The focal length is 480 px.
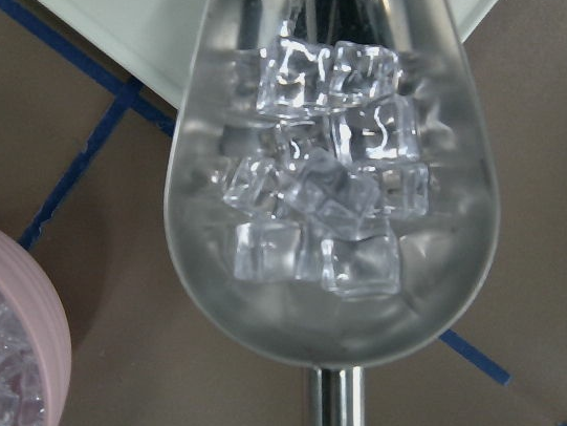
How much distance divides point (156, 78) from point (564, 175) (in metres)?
0.270

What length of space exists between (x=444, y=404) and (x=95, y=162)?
0.292 meters

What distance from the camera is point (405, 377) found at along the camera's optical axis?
13.39 inches

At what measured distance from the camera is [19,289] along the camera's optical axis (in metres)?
0.246

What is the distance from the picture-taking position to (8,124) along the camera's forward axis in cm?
31.4

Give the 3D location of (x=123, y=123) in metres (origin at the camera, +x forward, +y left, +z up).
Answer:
(0.313, 0.103, 0.058)

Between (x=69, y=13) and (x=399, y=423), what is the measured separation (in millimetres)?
350

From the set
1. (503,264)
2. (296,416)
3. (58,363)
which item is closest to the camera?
(58,363)

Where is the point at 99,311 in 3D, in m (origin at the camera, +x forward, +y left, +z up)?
(0.336, 0.127, -0.067)

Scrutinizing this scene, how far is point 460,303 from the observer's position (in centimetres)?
16.2

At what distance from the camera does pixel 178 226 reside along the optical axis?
0.156 meters

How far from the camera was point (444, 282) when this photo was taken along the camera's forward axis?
0.527 feet

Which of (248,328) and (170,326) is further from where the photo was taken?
(170,326)

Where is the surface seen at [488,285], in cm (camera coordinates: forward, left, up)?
(32.8, -14.0, -5.0)

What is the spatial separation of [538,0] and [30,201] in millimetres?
348

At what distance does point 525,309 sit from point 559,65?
6.36 inches

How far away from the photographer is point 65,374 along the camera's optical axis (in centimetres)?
28.0

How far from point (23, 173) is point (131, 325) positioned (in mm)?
124

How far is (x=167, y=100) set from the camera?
0.986 feet

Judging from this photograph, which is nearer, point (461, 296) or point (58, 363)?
point (461, 296)

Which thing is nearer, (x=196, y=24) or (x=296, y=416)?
(x=196, y=24)

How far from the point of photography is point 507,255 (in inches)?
12.75

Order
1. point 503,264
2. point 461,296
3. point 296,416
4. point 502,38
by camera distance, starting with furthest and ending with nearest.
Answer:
point 296,416 → point 503,264 → point 502,38 → point 461,296
